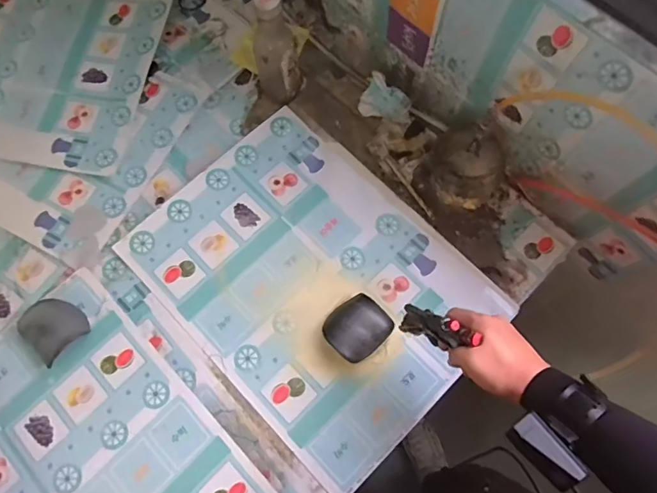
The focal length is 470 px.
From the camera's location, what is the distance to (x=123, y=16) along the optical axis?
96.4 centimetres

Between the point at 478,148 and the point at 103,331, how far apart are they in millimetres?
636

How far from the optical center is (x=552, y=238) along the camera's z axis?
0.788m

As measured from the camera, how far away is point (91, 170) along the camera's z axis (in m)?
0.856

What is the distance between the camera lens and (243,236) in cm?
80.0

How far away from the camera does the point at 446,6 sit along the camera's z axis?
2.192 feet

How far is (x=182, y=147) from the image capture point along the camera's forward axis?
34.29 inches

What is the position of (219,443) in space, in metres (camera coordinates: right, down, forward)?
(-0.159, 0.287, 0.684)

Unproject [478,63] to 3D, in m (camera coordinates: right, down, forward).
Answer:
(0.221, -0.269, 0.702)

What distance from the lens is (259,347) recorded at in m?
0.740

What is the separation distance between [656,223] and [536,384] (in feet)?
1.105

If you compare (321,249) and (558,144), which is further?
(321,249)

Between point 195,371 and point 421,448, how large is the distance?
879 millimetres

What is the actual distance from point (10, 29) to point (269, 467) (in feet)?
3.250

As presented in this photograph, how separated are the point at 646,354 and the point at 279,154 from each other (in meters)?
0.735

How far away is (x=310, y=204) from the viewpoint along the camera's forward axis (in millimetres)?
820

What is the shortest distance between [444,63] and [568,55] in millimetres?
213

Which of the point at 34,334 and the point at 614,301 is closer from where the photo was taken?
the point at 34,334

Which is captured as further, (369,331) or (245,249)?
(245,249)

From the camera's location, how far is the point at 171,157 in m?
0.863

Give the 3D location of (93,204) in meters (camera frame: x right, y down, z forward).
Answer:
(-0.411, -0.074, 0.832)
